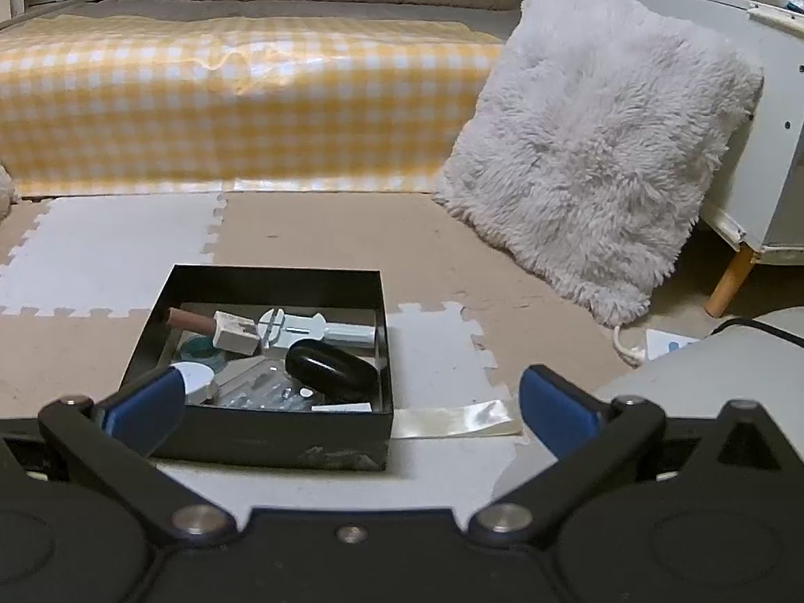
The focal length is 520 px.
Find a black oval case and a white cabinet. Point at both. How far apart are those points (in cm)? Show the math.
Black oval case: pixel (331, 369), depth ≈ 40.6 cm
White cabinet: pixel (800, 147), depth ≈ 38.3 cm
Difference across the image ≈ 51.5 cm
Depth difference = 40.6 − 38.3 = 2.3 cm
Distance = √(difference across the image² + depth difference²) = √(51.5² + 2.3²) = 51.6 cm
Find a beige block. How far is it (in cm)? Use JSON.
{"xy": [226, 329], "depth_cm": 44.7}
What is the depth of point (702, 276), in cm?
62.4
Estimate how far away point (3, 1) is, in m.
0.900
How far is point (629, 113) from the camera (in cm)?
48.9
